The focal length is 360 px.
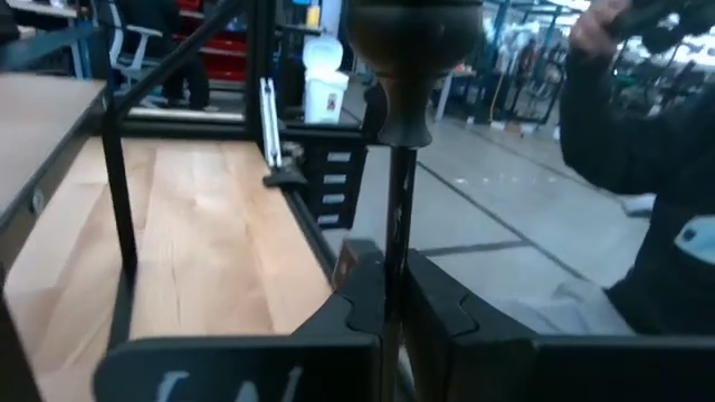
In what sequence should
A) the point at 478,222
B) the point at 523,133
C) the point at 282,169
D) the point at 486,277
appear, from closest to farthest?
the point at 282,169, the point at 486,277, the point at 478,222, the point at 523,133

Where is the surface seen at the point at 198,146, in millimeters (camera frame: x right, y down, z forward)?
(-253, -90, 562)

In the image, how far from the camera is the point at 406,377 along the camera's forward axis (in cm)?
24.5

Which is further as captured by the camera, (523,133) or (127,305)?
(523,133)

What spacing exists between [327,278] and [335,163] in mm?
394

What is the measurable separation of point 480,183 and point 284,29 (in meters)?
2.347

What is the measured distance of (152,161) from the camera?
485 mm

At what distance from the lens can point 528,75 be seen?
16.330 ft

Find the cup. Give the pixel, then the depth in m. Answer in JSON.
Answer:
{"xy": [412, 45], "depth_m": 0.076}

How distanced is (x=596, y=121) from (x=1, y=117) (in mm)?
702

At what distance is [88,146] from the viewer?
48.8 cm

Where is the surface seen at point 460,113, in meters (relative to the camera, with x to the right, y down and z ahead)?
(1.440, -1.306, 5.181)

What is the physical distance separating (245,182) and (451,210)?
2.216m

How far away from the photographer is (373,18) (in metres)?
0.076

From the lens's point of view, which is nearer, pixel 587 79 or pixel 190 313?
pixel 190 313

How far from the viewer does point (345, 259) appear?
0.910ft

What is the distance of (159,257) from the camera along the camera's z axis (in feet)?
1.025

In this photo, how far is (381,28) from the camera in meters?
0.076
